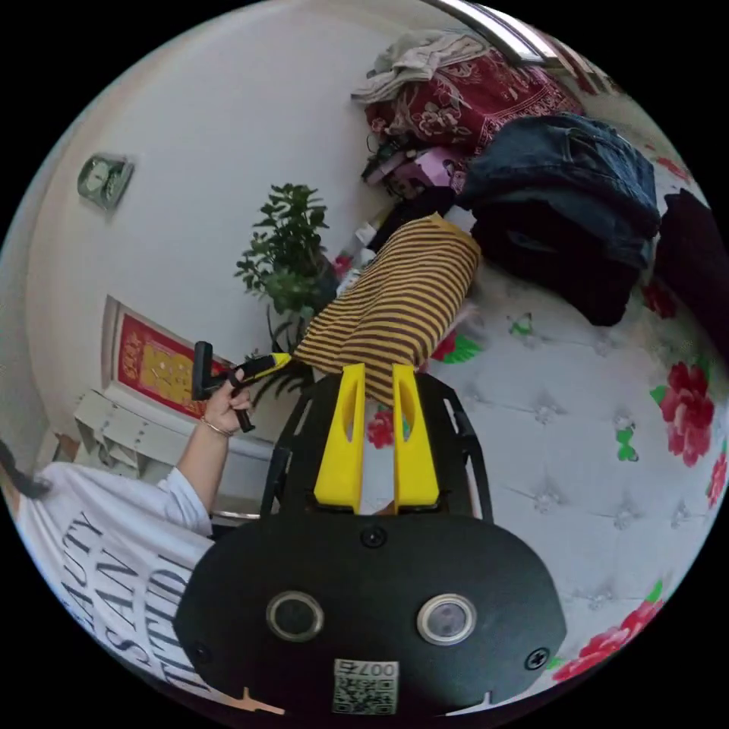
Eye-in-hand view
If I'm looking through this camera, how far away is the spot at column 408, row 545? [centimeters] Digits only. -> 4.2
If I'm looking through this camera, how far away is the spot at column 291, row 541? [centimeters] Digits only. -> 4.3
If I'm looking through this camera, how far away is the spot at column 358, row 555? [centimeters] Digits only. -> 4.1
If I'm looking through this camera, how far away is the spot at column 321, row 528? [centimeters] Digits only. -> 4.6
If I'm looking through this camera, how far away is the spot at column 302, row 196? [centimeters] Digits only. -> 60.6
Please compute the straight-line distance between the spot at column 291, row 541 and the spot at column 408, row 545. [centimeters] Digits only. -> 2.9
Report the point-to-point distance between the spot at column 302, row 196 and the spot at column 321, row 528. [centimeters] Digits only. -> 91.3
